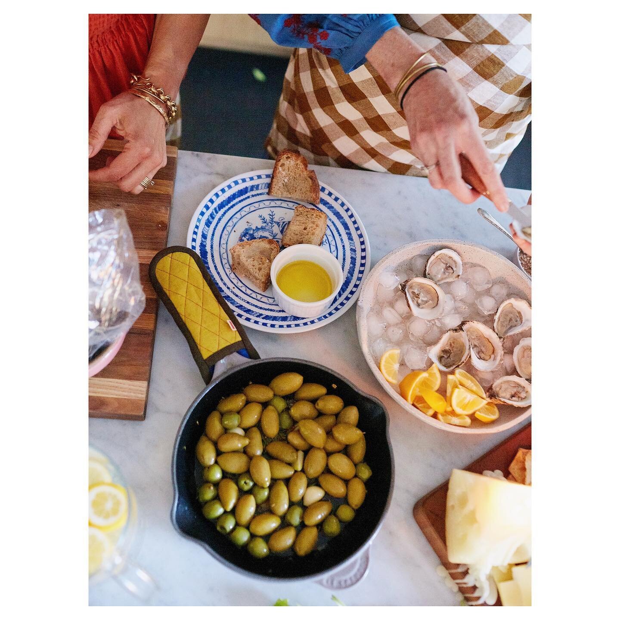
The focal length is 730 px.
Q1. Camera-to-block of cheese @ [487, 521] range, in centimetres?
A1. 82.1

Q2. depth from camera for the blue and white patterned plate @ [270, 222]
[centimetres]
A2. 99.4

Q3. Compared with the speckled ceramic bowl @ [467, 255], is the cast iron skillet @ [286, 562] farther from the camera?
A3. nope

Q4. please estimate depth for the white ramekin @ [313, 258]
[centimetres]
A4. 93.6

Q5. Let me know the depth of the skillet handle cover @ [197, 307]. [centimetres]
A5. 88.1

Q6. Depth-wise, which is further back, pixel [444, 121] or pixel [398, 286]?
A6. pixel [398, 286]

Q7. How far back from the lens is pixel [270, 500], in centimetres?
A7. 81.7

